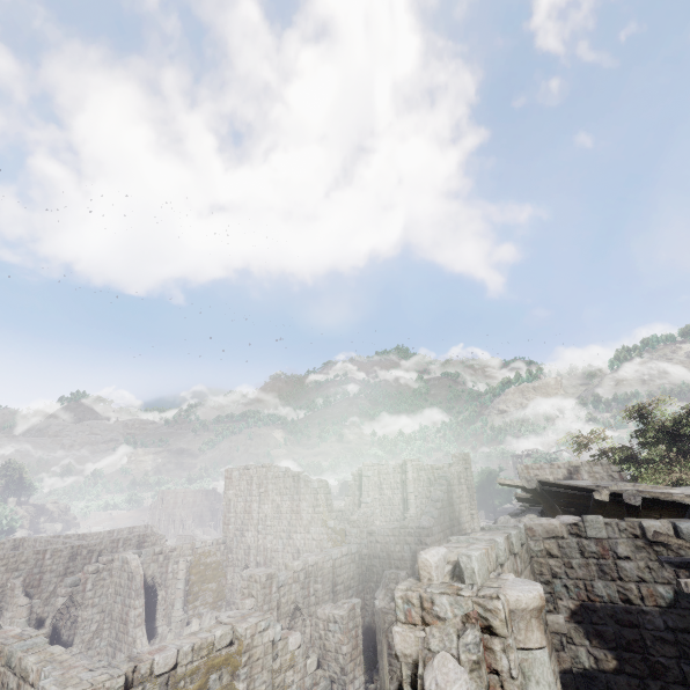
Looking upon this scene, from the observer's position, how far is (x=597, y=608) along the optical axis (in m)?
8.04

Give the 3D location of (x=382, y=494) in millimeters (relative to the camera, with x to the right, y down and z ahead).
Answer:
(3683, 15009, 36249)

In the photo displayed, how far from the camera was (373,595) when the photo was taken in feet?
81.2

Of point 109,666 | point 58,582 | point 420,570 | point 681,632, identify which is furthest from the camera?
point 58,582

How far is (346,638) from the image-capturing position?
14.8 meters

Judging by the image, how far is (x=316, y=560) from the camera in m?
21.5

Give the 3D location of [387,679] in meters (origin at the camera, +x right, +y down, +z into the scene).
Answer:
(1.70, 13.55, 14.77)

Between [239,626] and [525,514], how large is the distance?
30.8ft

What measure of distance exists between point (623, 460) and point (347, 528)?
17852 millimetres

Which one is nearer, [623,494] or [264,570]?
[623,494]

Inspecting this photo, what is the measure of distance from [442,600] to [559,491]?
764 cm

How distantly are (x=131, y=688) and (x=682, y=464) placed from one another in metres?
20.7

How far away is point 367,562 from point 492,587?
24.2 metres

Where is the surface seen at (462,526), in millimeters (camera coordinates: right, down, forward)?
(9229, 14475, 29057)

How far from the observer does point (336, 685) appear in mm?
14357

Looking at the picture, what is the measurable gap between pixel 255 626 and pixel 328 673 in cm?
579

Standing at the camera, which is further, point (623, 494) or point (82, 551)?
point (82, 551)

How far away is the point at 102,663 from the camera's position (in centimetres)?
896

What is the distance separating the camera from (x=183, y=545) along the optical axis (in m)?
29.7

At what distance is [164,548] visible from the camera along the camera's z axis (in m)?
28.5

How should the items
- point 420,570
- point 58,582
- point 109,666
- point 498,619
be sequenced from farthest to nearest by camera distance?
point 58,582 > point 109,666 > point 420,570 > point 498,619

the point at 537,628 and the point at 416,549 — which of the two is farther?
the point at 416,549

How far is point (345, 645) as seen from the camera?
14634 millimetres
